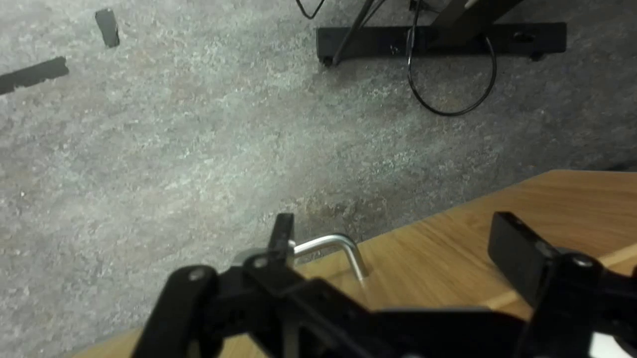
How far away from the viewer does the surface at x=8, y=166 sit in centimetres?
95.2cm.
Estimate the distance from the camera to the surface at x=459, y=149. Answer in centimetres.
95.4cm.
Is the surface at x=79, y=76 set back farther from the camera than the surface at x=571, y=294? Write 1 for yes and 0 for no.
1
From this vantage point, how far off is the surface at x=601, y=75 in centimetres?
94.5cm.
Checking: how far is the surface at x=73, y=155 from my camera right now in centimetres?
95.0cm.
